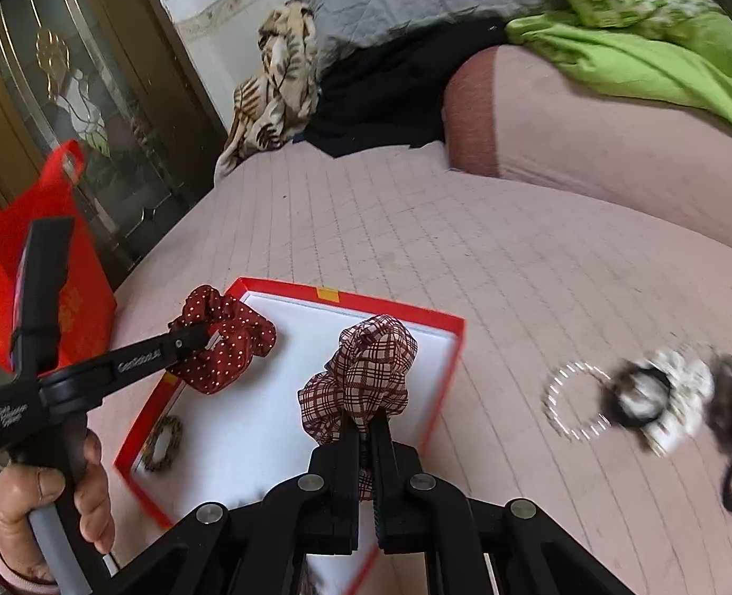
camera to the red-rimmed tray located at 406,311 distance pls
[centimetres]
28.0
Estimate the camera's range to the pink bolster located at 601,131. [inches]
13.0
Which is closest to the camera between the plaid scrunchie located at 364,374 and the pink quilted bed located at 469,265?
plaid scrunchie
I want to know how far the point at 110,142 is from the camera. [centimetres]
68.7
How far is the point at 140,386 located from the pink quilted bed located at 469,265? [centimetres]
41.8
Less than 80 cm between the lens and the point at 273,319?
yes
